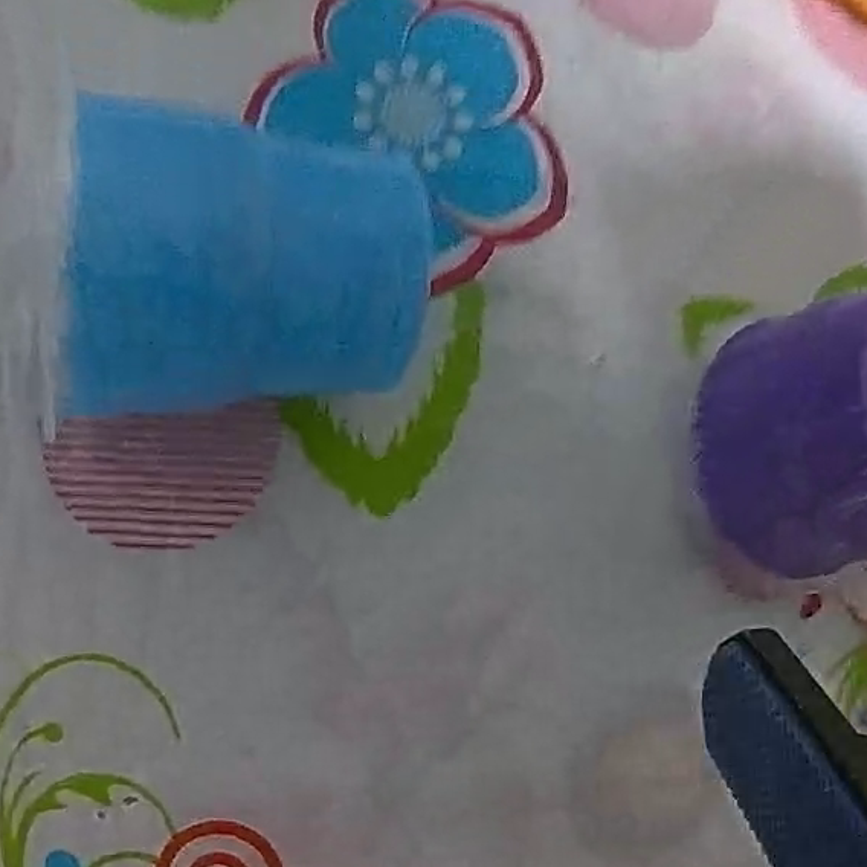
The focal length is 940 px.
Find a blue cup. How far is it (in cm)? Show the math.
Pixel: (231, 260)
Edges: (237, 402), (257, 130)
Span in the image = √((257 − 237)² + (402 − 130)²) = 273 px
Actual span ≈ 5.3 cm
Depth = focal length × actual span ÷ span in the image = 940 × 5.3 ÷ 273 = 18.2 cm
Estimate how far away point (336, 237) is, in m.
0.176
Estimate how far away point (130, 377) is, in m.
0.170
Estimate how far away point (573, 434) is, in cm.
22.8
